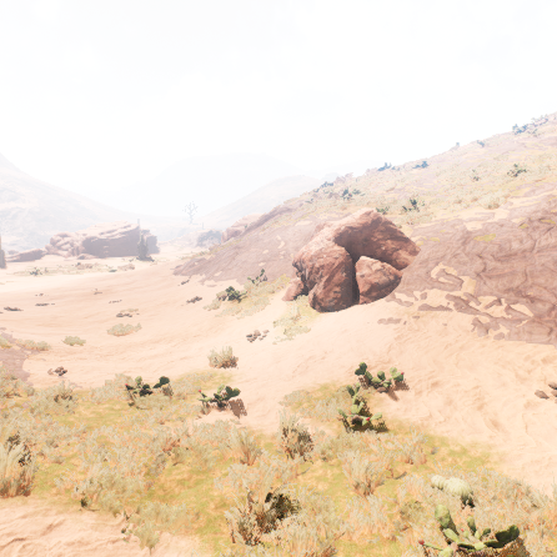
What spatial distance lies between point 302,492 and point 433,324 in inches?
228

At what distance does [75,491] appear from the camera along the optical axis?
14.2 ft

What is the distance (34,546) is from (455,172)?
19726 millimetres

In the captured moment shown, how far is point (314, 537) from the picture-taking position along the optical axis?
3801mm

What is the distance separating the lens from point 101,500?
420 cm

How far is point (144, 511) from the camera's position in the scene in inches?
169

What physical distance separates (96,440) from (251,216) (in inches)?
1662

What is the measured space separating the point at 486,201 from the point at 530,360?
7017mm

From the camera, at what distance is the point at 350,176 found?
26809 millimetres

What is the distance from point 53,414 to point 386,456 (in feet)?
15.6

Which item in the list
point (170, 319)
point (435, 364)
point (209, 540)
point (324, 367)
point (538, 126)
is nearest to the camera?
point (209, 540)

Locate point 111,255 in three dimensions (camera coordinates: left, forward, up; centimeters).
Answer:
(2290, 5540, 328)

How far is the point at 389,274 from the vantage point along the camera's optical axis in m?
11.3

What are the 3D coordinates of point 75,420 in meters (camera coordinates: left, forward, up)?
(2.98, 6.05, -2.07)

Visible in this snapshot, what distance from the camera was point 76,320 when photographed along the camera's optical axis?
14.7 metres

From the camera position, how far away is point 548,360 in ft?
23.0

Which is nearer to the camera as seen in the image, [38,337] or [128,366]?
[128,366]

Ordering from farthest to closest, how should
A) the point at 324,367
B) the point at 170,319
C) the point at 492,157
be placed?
the point at 492,157
the point at 170,319
the point at 324,367

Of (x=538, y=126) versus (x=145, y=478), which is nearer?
(x=145, y=478)

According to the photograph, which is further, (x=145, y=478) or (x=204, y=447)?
(x=204, y=447)

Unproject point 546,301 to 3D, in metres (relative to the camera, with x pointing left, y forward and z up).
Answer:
(-5.60, 8.25, -0.47)

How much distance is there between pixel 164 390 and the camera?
7.70 m

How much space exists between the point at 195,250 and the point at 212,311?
170 ft
